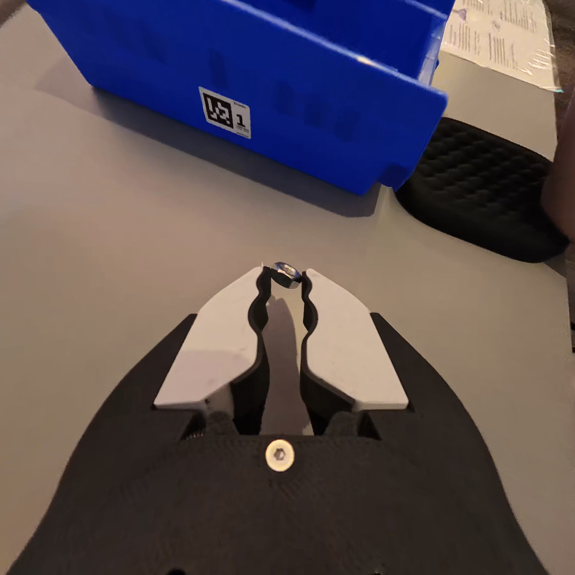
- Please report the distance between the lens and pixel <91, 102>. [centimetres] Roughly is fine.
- about 21 centimetres
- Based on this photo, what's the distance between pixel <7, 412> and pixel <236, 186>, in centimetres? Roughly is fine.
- about 22 centimetres
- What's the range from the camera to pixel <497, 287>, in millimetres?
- about 224 millimetres
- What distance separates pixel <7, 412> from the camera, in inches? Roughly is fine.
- about 6 inches
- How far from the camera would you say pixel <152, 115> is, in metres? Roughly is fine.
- about 0.22 metres
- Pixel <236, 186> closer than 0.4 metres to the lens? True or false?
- true
